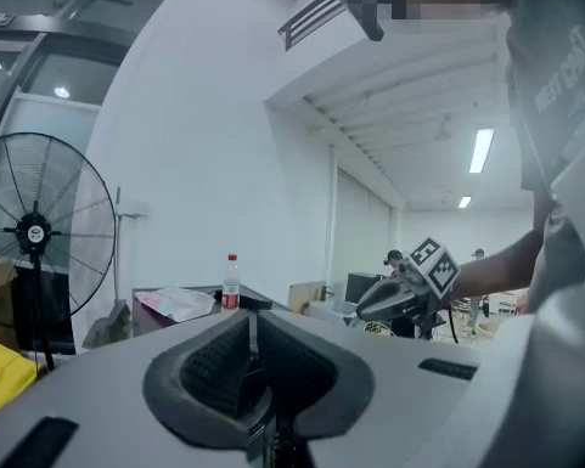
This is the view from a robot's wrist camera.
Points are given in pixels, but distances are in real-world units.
**Question:** Tell me the distance between the spot at (231,187) and the spot at (382,308). Reply in plain English.
**Answer:** Taking depth into account, the spot at (231,187) and the spot at (382,308) are 1.190 m apart.

**Question:** Tell me the distance between the spot at (209,91) and the spot at (164,133). Reply in plain English.
**Answer:** Taking depth into account, the spot at (209,91) and the spot at (164,133) are 0.503 m apart.

**Question:** Tell me the distance between the spot at (150,110) and the spot at (373,129). Reply in plain English.
**Answer:** Taking depth into account, the spot at (150,110) and the spot at (373,129) are 2.448 m apart.

**Question:** Is the spot at (373,129) at a shallower depth than the spot at (164,133)?
**Answer:** no

**Question:** Guess how far the spot at (231,187) is from the lens. Reply in plain English.
**Answer:** The depth of the spot at (231,187) is 1.232 m.

**Question:** The spot at (150,110) and the spot at (361,152): which is further from the camera? Reply in plain English.
**Answer:** Comparing how far the spot at (150,110) and the spot at (361,152) are from the camera, the farther is the spot at (361,152).

**Question:** Where along the depth axis is the spot at (209,91), counting from the camera? Reply in plain English.
**Answer:** The depth of the spot at (209,91) is 1.023 m.

**Question:** From the camera, how far is the spot at (382,308)? Reply in plain English.
**Answer:** The distance between the lens and the spot at (382,308) is 0.305 m.

